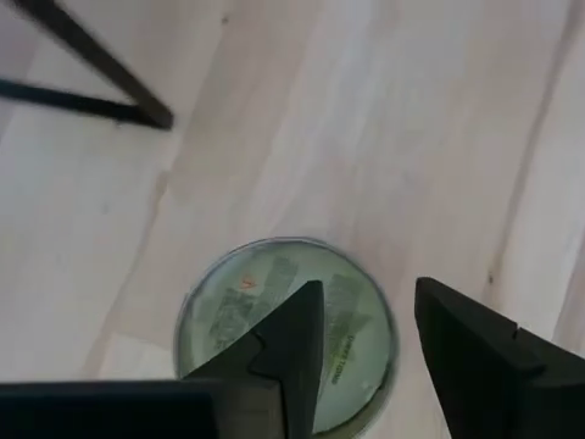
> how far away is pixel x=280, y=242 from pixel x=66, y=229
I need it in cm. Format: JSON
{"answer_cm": 11.6}
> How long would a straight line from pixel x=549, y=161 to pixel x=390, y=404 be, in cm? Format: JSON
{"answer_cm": 16.7}
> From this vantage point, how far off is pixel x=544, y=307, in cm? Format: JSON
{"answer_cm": 21.2}
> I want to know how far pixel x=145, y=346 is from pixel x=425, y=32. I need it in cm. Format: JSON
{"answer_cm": 23.7}
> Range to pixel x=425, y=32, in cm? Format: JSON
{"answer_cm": 22.4}
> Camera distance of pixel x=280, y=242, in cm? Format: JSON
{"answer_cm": 21.3}
